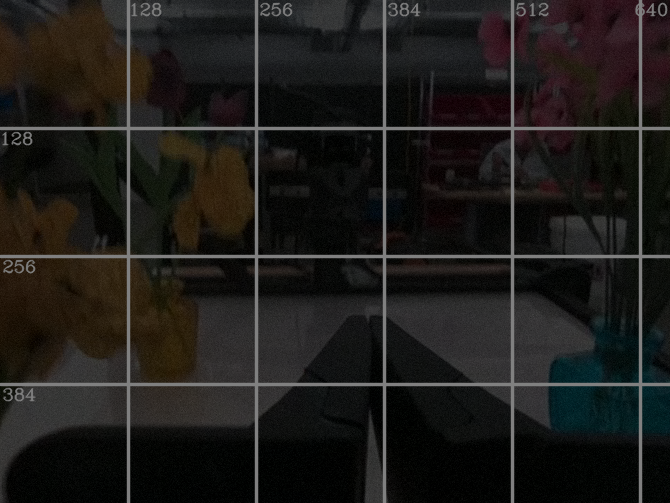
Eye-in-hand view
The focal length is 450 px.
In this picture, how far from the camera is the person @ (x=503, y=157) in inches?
141.1
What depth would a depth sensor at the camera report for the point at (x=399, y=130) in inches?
182.9
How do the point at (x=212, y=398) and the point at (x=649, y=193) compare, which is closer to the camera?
point at (x=649, y=193)
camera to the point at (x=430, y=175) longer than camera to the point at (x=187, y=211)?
Yes
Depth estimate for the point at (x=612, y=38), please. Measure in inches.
8.8
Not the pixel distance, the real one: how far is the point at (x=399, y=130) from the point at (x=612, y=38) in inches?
180.9
